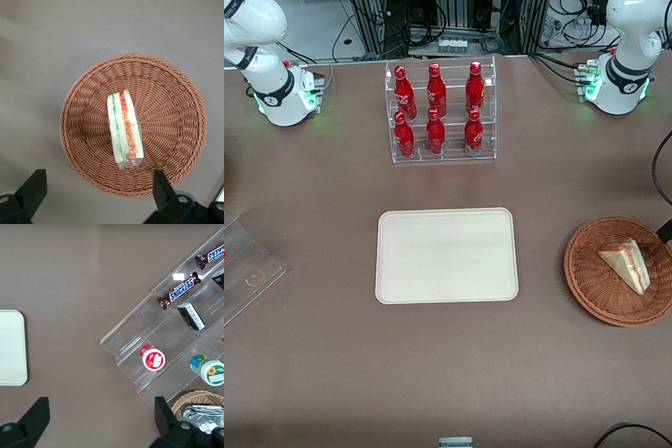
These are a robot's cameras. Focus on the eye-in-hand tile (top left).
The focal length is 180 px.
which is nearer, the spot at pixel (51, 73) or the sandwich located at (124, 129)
sandwich located at (124, 129)

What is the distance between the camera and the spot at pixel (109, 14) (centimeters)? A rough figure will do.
39

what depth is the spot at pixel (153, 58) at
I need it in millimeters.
343

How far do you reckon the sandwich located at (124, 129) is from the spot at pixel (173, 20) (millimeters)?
261

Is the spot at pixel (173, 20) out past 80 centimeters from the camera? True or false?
false

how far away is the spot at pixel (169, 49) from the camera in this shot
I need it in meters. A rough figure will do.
0.40

